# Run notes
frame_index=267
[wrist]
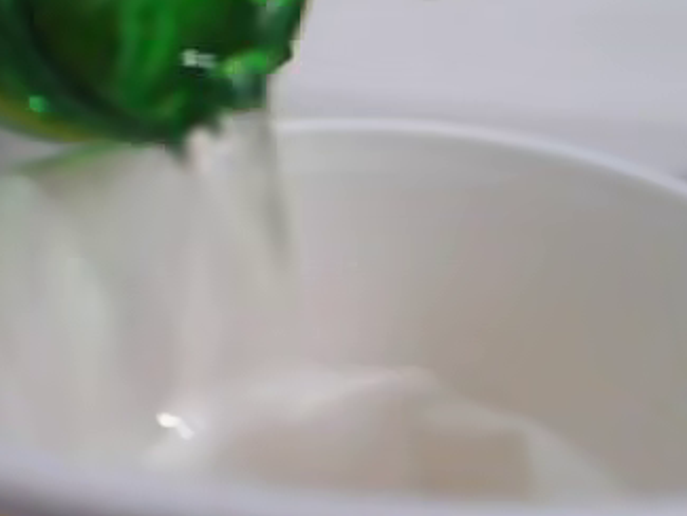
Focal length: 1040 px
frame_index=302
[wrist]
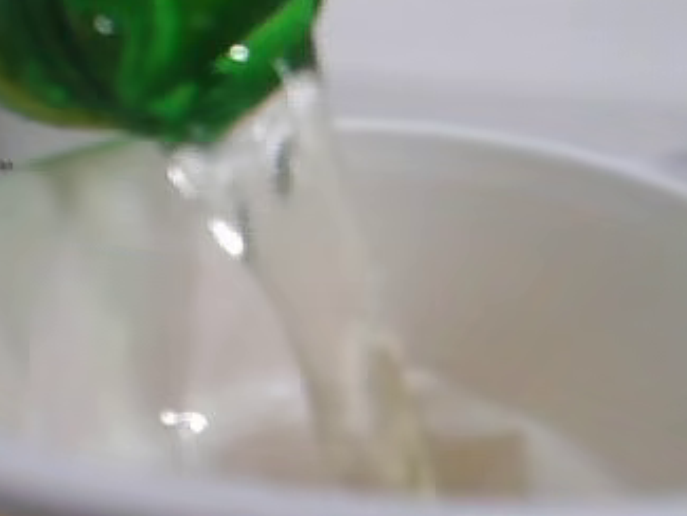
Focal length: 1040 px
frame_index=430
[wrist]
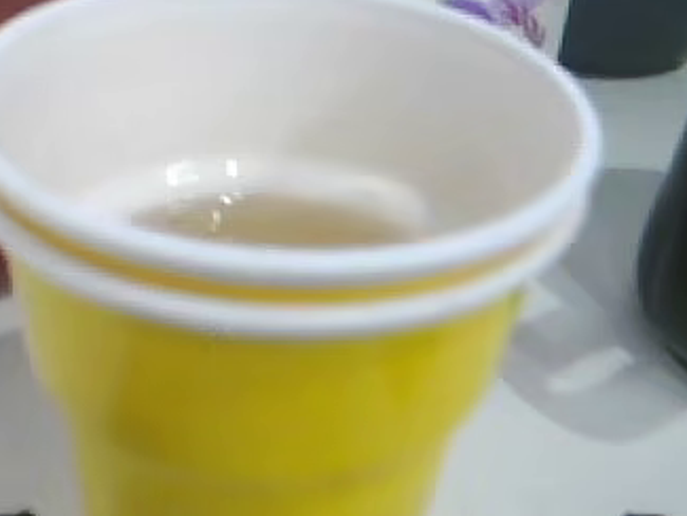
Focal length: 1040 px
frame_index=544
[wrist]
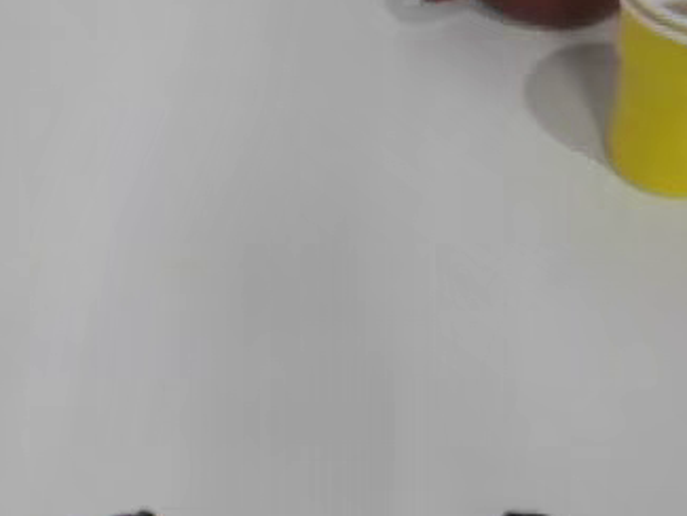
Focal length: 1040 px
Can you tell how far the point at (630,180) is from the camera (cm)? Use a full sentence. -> Seen from the camera, the point at (630,180) lies at a depth of 40.8 cm.
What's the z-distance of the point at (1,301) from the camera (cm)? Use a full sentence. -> Along the camera's viewing axis, the point at (1,301) is 37.4 cm out.
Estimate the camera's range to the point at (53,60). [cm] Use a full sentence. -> The image puts the point at (53,60) at a depth of 47.3 cm.
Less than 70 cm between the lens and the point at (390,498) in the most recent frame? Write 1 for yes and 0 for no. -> 1
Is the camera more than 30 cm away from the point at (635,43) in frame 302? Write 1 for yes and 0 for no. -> 1
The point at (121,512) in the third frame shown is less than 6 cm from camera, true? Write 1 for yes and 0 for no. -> 0
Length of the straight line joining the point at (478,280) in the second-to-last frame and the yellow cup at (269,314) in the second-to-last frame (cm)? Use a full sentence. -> The point at (478,280) in the second-to-last frame and the yellow cup at (269,314) in the second-to-last frame sit about 2.3 cm from each other.
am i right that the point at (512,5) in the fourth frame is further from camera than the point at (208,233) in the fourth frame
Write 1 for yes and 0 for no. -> 1
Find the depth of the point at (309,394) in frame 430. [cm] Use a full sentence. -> The camera sees the point at (309,394) in frame 430 at a depth of 9.9 cm.
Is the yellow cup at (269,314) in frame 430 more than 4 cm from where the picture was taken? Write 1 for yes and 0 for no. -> 1
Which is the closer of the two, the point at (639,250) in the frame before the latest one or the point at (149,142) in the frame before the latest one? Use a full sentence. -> Looking at the point at (639,250) in the frame before the latest one and the point at (149,142) in the frame before the latest one, the camera sits closer to the point at (149,142) in the frame before the latest one.
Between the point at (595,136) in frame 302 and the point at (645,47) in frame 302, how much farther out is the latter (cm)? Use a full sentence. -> Depth-wise, the point at (645,47) in frame 302 exceeds the point at (595,136) in frame 302 by 7.6 cm.
